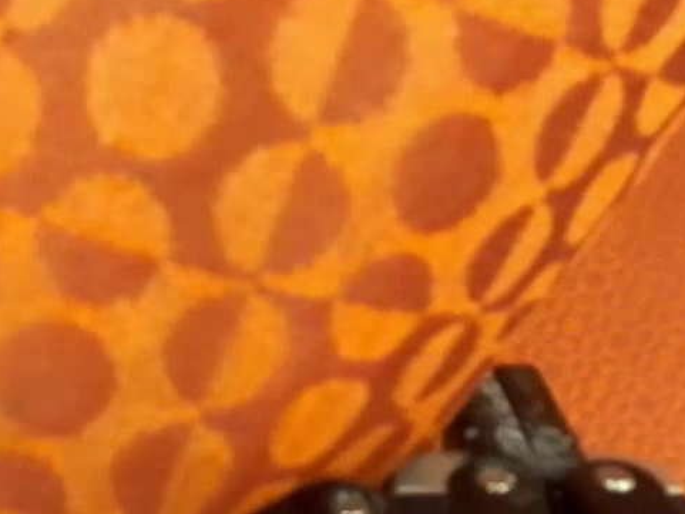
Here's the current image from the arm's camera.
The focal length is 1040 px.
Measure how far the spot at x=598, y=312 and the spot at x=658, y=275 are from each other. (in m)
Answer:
Around 0.039 m, point to point.
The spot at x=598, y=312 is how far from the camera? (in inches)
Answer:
I'd estimate 24.0 in.
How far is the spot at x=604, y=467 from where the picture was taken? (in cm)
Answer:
Somewhere near 13.0 cm.
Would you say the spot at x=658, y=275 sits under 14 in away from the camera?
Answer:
no
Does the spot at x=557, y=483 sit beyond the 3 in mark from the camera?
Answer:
yes
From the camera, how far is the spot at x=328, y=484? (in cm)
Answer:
The camera is 12.2 cm from the spot at x=328, y=484.
